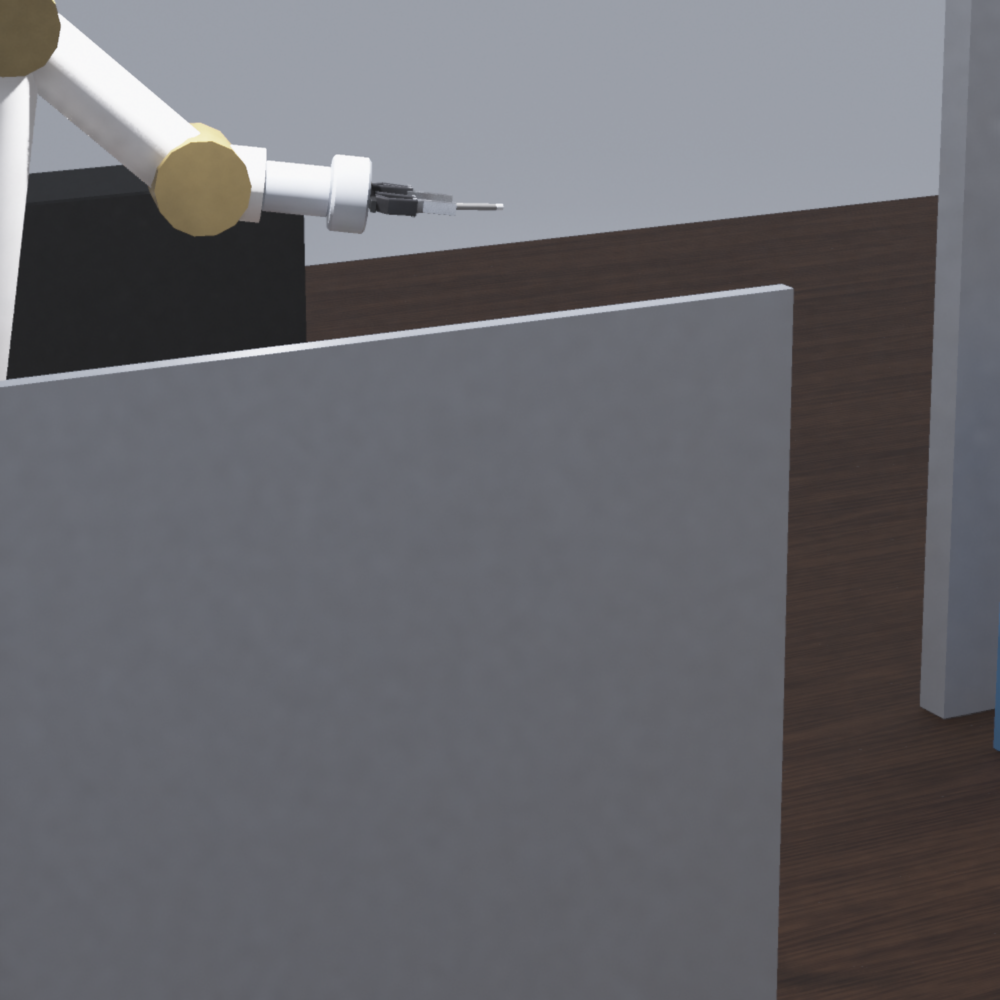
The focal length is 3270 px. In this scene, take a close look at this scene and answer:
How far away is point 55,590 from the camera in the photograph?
2.725 m

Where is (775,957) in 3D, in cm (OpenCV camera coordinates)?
(26.8, 44.5, 318.4)

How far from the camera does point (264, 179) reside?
3.494 meters

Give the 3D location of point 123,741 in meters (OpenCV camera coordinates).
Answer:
(-0.321, 0.206, 2.790)

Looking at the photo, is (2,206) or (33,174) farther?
(33,174)

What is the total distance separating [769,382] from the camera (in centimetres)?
301.0

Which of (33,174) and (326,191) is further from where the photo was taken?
(33,174)

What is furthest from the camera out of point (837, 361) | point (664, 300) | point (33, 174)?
point (837, 361)

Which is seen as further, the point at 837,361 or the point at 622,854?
the point at 837,361

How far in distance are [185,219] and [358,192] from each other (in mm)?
187

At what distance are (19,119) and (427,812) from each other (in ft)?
3.033

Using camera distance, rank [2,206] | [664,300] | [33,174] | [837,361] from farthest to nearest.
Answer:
1. [837,361]
2. [33,174]
3. [2,206]
4. [664,300]

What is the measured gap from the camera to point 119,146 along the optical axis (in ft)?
11.339

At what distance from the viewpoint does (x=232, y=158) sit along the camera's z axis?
346.9 centimetres

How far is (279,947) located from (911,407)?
4.284m

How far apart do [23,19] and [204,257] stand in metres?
1.948

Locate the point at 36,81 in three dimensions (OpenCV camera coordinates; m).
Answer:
(-0.483, -0.436, 3.410)

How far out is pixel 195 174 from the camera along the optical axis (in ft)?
11.370

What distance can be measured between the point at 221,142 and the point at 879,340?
14.047 ft

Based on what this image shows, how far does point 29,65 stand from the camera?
11.058 ft

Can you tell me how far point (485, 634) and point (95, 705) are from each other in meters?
0.372

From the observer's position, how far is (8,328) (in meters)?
3.481

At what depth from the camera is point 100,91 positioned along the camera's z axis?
11.228 ft
